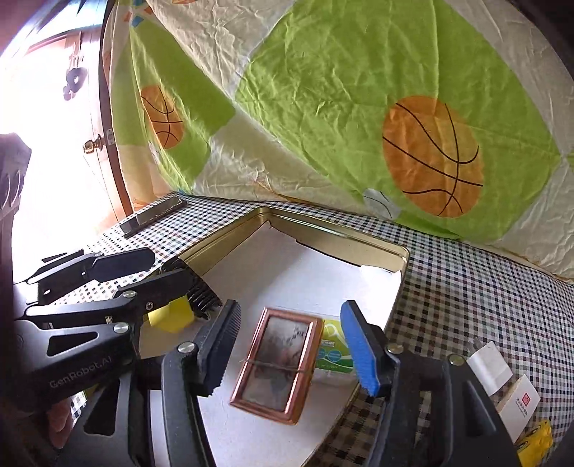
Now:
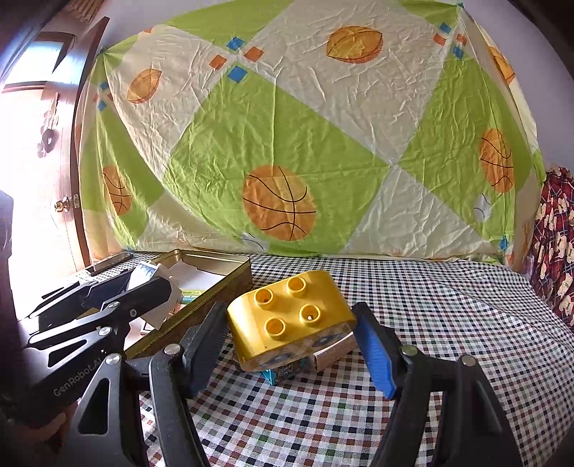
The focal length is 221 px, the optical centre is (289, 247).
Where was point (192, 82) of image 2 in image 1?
out of view
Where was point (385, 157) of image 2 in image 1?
[558, 145]
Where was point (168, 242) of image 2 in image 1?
[239, 185]
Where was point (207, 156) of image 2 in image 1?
[320, 63]
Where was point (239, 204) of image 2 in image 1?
[375, 145]
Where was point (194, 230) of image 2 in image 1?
[284, 172]
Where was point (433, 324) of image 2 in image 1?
out of view
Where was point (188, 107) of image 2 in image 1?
out of view
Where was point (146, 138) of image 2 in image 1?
[207, 41]
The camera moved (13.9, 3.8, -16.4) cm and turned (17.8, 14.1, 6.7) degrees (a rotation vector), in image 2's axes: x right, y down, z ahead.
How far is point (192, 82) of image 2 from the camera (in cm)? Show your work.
Same point in image 1: out of view, so can't triangulate
Depth ≈ 38.3 cm
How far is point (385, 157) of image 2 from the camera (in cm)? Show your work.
Same point in image 1: (558, 145)
Lens distortion: too large to triangulate
Depth ≈ 38.5 cm
